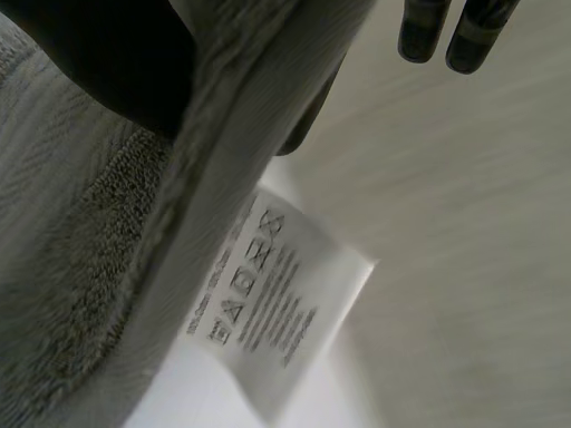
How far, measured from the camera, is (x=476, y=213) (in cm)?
55.4

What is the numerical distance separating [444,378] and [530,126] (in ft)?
1.079

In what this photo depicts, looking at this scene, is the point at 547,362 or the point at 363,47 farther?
the point at 363,47

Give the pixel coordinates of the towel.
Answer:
(40, 264)

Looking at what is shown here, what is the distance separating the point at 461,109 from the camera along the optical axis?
0.575 meters

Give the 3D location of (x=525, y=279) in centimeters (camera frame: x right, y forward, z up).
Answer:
(28.2, 52.0, -7.6)

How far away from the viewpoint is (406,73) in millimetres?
619

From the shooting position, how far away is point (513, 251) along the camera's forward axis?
1.736 feet

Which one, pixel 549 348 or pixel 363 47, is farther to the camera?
pixel 363 47

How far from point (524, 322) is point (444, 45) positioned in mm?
372

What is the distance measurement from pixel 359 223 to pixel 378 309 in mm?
122

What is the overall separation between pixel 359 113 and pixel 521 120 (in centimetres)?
21.8

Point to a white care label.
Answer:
[279, 302]

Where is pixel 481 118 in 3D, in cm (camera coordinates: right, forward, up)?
(25.2, 56.1, 12.3)

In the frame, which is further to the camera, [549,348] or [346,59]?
[346,59]

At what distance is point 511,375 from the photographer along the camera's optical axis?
520 mm

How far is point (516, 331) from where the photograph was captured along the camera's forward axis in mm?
521

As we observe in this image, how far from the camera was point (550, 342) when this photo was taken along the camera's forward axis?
1.648 ft

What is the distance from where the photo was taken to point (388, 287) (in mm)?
607
